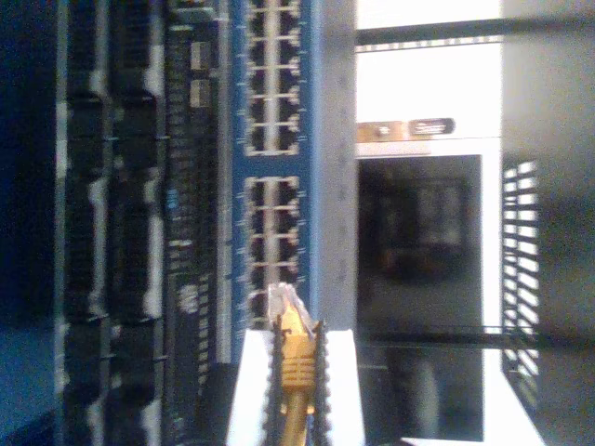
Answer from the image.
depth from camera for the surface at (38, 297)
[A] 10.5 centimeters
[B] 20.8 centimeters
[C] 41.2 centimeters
[C]
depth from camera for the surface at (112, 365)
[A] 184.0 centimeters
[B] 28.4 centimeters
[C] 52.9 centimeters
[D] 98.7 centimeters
[B]
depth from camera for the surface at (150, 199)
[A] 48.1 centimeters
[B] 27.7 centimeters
[B]
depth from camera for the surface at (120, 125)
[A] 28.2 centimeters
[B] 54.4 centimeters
[A]
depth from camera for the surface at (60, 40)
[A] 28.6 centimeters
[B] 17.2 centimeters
[A]
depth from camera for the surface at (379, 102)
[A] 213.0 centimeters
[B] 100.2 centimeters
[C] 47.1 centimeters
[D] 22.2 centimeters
[B]
